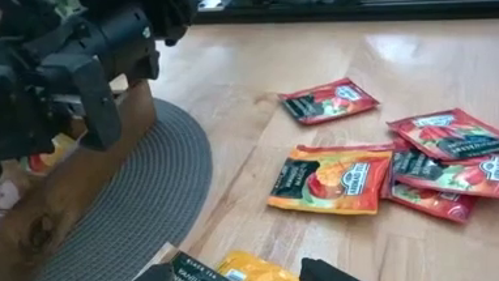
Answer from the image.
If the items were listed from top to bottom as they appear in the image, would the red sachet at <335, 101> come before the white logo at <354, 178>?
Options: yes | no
yes
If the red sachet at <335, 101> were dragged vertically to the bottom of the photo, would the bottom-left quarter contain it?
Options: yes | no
no
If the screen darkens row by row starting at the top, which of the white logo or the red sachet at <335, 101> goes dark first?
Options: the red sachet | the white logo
the red sachet
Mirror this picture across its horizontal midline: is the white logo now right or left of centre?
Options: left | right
right
